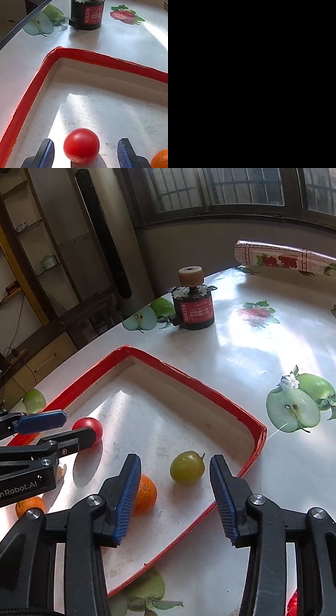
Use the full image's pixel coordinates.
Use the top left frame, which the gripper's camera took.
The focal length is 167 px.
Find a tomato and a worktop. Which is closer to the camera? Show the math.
Tomato: at (81, 145), depth ≈ 13.7 cm
Worktop: at (148, 38), depth ≈ 27.9 cm
Comparison: 13.7 < 27.9
Answer: tomato
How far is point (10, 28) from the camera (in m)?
1.527
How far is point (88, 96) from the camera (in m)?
0.196
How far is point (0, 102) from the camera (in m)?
0.176
